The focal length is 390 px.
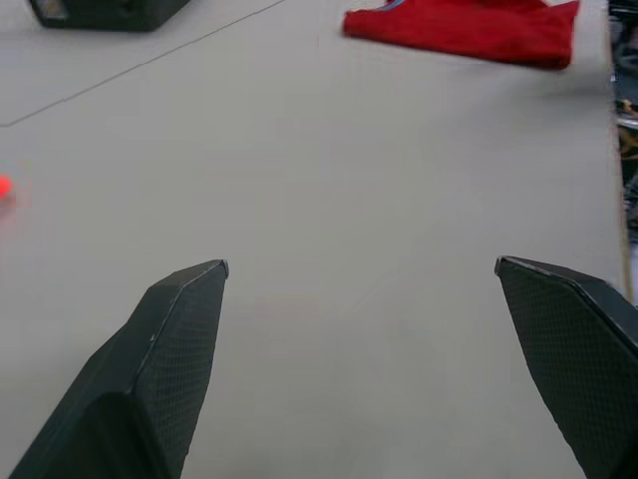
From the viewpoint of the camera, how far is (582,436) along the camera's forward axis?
67mm

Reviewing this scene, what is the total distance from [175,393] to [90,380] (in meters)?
0.014

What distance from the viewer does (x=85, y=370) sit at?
0.195ft

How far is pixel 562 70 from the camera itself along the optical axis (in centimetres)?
37.2

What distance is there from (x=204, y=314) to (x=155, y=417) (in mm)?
26

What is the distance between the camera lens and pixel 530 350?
8.5cm

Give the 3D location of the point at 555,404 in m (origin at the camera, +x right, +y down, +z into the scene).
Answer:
(0.046, 0.032, 0.075)

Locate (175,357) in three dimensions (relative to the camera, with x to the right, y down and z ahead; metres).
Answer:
(-0.024, 0.020, 0.066)

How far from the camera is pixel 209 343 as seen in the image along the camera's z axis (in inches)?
3.29

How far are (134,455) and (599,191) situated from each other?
0.284 metres

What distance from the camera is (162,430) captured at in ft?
0.199

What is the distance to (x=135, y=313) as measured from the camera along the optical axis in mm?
67

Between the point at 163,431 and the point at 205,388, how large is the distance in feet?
0.066

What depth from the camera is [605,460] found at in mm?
61

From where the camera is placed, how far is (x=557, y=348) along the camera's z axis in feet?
0.247

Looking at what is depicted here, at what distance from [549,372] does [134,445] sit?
0.076 m

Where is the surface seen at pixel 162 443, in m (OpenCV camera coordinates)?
(-0.024, 0.032, 0.060)
